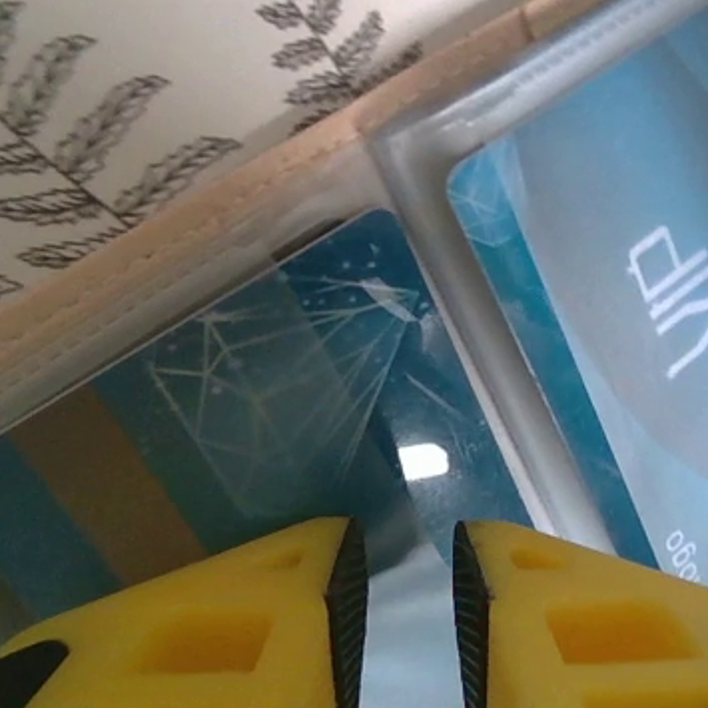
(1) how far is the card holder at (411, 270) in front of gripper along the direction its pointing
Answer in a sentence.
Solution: In the gripper's forward direction, the gap from the tips to the card holder at (411, 270) measures 1.0 cm.
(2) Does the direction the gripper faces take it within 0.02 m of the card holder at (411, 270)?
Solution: no
